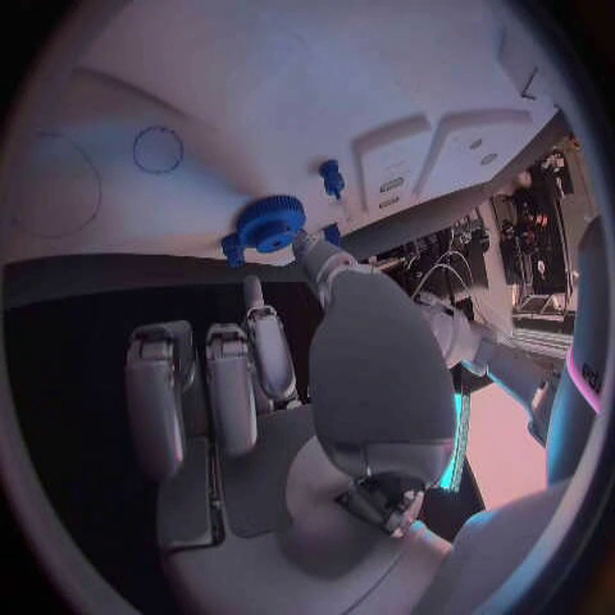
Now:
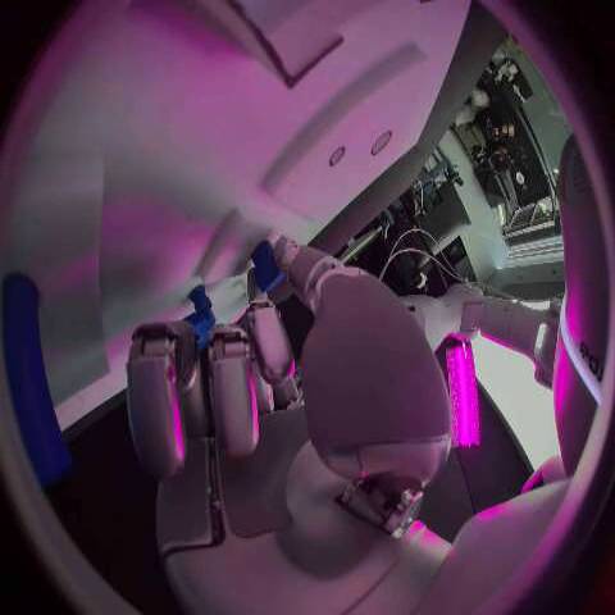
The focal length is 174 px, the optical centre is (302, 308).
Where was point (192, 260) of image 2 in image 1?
[375, 129]
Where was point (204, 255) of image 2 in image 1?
[380, 136]
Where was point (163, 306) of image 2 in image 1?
[314, 148]
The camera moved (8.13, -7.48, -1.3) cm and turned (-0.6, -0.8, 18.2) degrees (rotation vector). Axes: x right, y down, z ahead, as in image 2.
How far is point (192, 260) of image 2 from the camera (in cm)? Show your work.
Same point in image 1: (375, 129)
Lens distortion: too large to triangulate
Depth by eye ~ 9.0 cm
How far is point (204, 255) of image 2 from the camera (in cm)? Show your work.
Same point in image 1: (380, 136)
Lens distortion: too large to triangulate
Depth by eye ~ 9.5 cm
